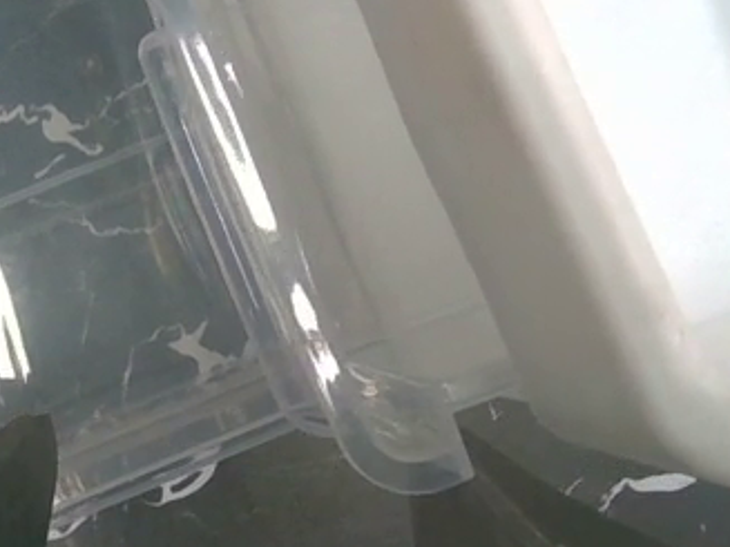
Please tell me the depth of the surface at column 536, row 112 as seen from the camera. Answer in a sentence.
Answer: The distance from the camera to the surface at column 536, row 112 comes out to 96 mm.
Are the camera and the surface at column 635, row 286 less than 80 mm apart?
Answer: No
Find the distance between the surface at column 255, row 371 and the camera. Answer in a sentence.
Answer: The surface at column 255, row 371 appears at a camera distance of 308 mm.
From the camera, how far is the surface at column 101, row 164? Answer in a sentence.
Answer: Relative to the camera, the surface at column 101, row 164 sits at a depth of 300 mm.
